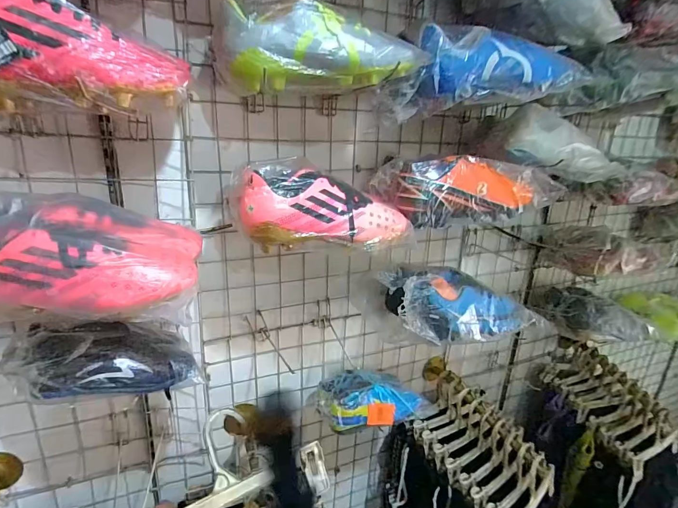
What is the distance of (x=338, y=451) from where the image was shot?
2.878ft

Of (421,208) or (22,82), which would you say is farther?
(421,208)

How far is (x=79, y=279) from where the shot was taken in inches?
13.97

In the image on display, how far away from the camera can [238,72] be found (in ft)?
1.419

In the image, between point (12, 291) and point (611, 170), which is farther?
point (611, 170)

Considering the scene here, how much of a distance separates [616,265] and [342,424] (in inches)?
27.50

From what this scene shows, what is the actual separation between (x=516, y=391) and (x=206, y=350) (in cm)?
92.4

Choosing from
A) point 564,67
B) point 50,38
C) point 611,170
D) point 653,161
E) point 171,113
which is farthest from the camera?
point 653,161

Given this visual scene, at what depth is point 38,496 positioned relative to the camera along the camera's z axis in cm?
57.9

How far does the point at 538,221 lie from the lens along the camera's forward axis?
959mm

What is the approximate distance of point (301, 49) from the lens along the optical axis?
432mm

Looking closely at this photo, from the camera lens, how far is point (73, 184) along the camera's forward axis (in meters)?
0.494

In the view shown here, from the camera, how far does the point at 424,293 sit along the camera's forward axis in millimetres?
631

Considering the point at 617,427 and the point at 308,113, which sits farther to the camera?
the point at 617,427

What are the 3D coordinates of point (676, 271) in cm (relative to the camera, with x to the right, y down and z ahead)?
(112.8, 6.2, 132.0)

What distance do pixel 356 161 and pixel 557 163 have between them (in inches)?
13.51

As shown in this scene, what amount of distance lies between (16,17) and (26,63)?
3.8cm

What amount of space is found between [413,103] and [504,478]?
76.0cm

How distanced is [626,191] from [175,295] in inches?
34.90

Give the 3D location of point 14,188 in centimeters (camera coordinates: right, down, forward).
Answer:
(-44.8, -9.0, 46.3)

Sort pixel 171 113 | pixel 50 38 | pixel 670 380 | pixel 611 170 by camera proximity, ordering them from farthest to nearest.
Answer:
1. pixel 670 380
2. pixel 611 170
3. pixel 171 113
4. pixel 50 38

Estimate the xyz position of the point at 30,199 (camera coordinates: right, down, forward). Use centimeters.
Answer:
(-33.9, -5.9, 36.9)

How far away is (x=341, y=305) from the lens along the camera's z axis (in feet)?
2.487
